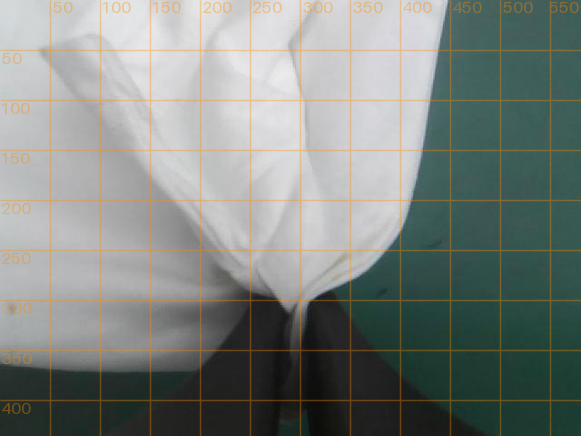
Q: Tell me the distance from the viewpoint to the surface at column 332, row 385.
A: 7.5 cm
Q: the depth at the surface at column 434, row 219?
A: 20.6 cm
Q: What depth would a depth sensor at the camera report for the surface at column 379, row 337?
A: 21.7 cm
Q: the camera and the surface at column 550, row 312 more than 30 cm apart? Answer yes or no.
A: No
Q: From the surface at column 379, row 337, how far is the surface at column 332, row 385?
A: 15.1 cm
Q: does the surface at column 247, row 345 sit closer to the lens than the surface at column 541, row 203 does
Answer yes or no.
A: Yes
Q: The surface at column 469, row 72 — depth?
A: 19.3 cm
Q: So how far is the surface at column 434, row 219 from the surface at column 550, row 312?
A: 7.7 cm
